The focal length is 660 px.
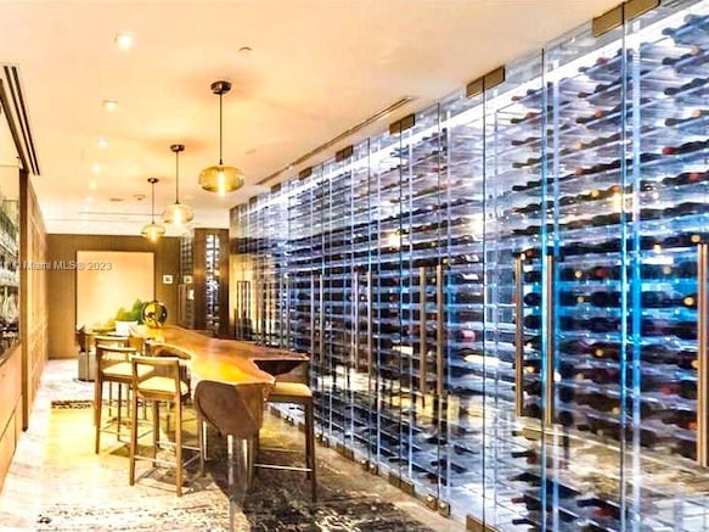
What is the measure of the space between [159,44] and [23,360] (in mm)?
4055

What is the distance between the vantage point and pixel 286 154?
5.96 m

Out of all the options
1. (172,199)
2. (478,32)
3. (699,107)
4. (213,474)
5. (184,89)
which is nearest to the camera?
(699,107)

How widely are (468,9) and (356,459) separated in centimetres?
365

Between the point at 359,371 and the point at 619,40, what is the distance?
335 centimetres

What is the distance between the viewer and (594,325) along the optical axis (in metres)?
3.05

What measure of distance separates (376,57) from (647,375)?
6.70 ft

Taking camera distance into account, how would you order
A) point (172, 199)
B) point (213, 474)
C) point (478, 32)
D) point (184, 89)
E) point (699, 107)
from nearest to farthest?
point (699, 107)
point (478, 32)
point (184, 89)
point (213, 474)
point (172, 199)

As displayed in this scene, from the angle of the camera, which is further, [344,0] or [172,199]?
[172,199]

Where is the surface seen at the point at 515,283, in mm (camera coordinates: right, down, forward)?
(876, 93, 3594)

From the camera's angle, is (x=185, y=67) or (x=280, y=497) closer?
(x=185, y=67)

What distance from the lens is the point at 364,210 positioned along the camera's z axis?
549cm

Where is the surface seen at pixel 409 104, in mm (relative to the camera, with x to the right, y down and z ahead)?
(359, -1062, 4309)

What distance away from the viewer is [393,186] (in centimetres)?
499

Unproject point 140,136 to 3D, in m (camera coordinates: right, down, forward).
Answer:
(-1.71, -1.03, 5.21)

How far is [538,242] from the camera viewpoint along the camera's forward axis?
3420 millimetres

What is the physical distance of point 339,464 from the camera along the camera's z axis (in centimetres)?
523

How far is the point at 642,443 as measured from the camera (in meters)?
2.79

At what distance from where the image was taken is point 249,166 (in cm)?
650

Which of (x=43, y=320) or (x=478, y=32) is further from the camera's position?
(x=43, y=320)

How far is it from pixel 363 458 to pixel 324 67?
309cm

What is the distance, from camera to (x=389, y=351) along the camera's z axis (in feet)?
16.3

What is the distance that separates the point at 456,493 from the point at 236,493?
1420 mm
